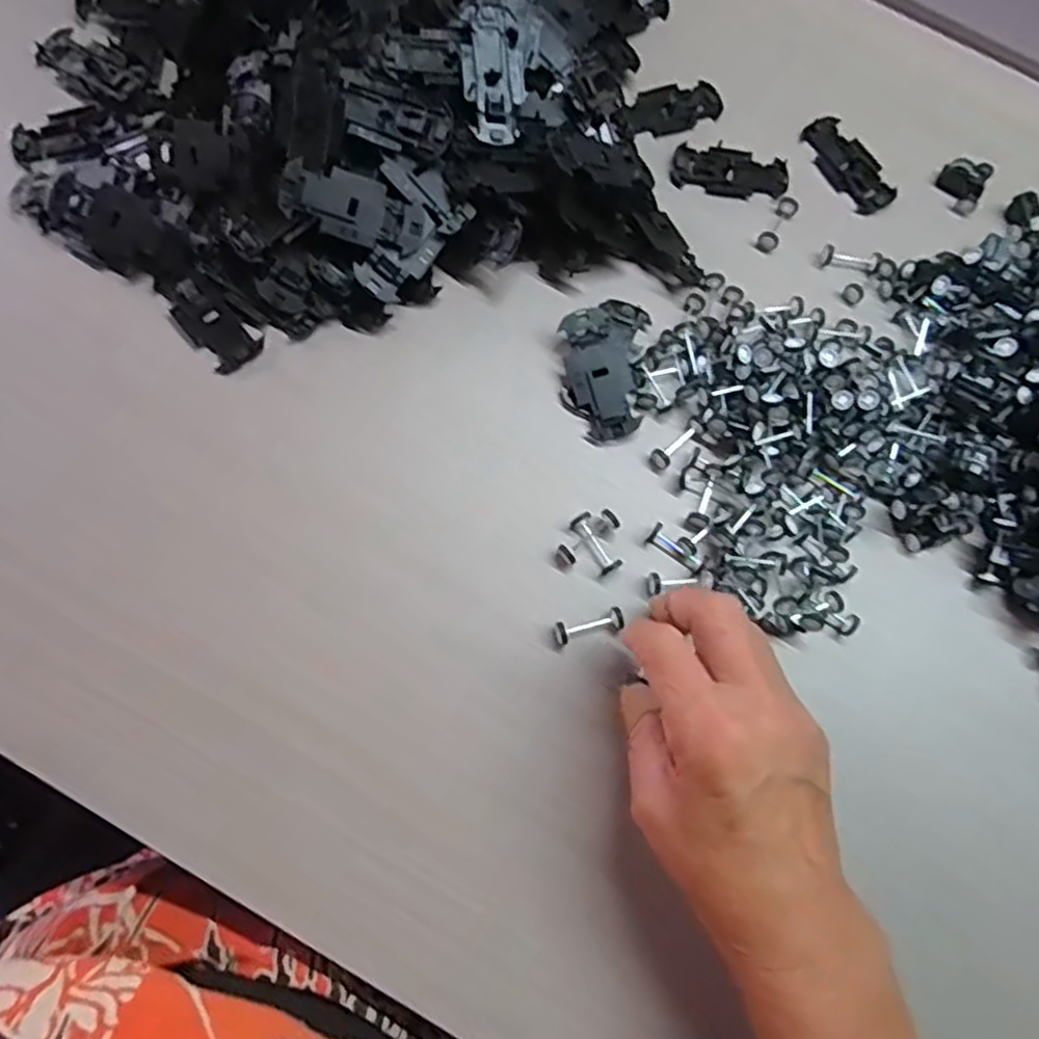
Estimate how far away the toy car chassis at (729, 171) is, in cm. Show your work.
Edges: (670, 159), (788, 186)
Physical size ≈ 6.8 cm
Size in pixels = √((788 − 670)² + (186 − 159)²) = 121 px
Focal length ≈ 710 px
Distance = focal length × physical size / size in pixels = 710 × 6.8 / 121 = 39.9 cm
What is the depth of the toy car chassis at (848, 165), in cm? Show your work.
Edges: (809, 123), (886, 208)
Physical size ≈ 6.6 cm
Size in pixels = √((886 − 809)² + (208 − 123)²) = 115 px
Distance = focal length × physical size / size in pixels = 710 × 6.6 / 115 = 40.7 cm
